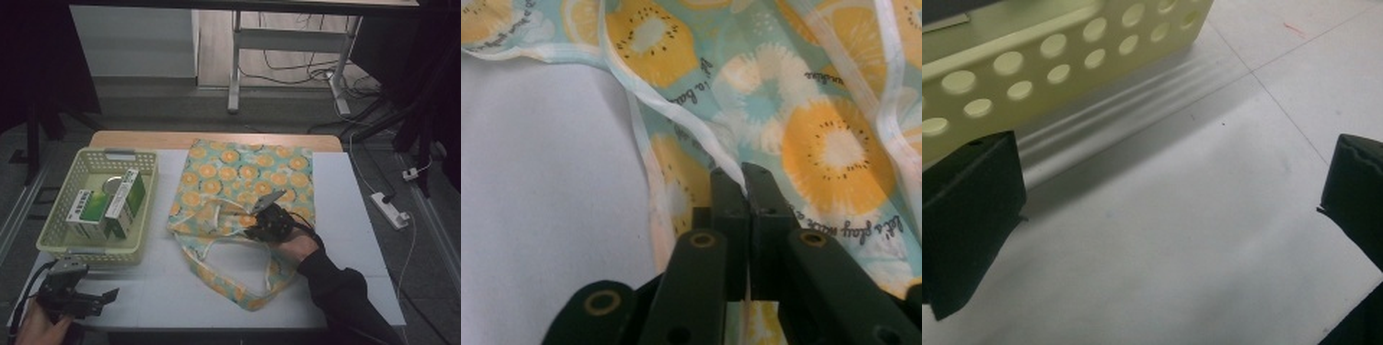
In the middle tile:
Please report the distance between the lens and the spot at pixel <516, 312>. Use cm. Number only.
10.6
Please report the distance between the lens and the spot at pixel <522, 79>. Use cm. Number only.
12.6
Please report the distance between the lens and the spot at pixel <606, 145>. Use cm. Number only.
10.8
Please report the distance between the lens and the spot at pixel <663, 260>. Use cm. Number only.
9.1
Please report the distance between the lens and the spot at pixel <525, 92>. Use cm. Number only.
12.1
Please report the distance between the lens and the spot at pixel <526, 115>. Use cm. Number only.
11.7
